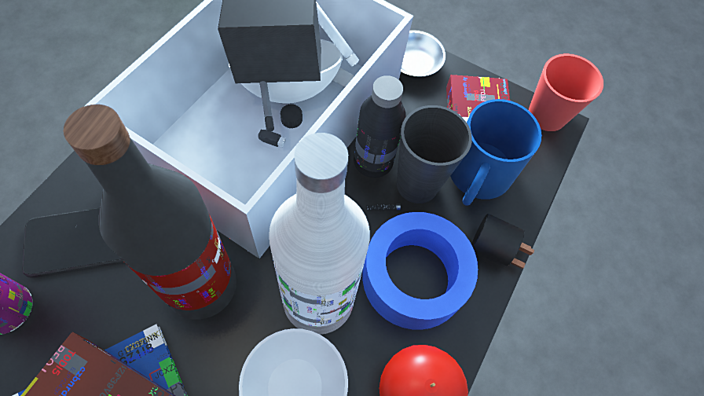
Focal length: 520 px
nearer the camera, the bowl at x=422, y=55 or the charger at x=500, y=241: the charger
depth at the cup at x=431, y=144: 59.2 cm
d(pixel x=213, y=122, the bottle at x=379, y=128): 23.0 cm
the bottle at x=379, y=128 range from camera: 53.4 cm
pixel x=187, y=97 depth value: 63.4 cm
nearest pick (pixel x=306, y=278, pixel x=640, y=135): pixel x=306, y=278
